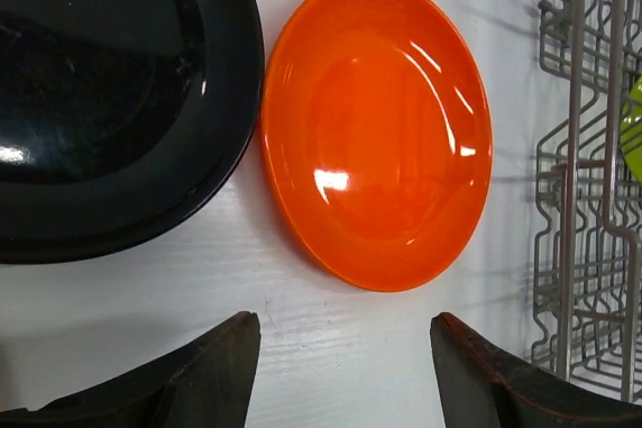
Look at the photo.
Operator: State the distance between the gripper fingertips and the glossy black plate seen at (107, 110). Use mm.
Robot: 109 millimeters
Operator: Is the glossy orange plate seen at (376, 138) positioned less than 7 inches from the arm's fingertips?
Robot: Yes
